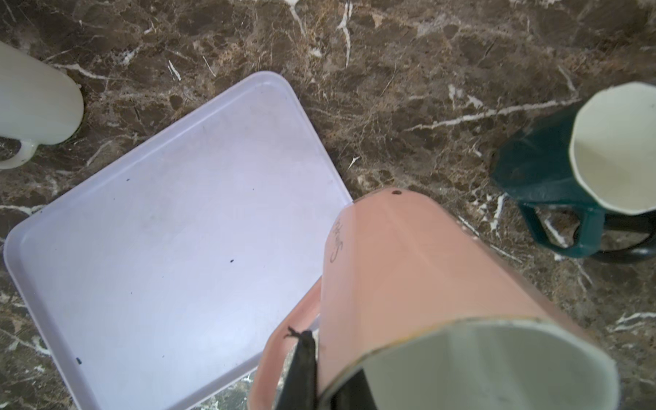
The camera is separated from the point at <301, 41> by 11.3 in.
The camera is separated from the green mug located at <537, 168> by 7.9 in.
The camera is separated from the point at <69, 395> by 11.5 in.
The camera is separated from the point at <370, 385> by 3.9 in.
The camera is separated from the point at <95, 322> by 11.4 in.
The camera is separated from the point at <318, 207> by 11.1 in.
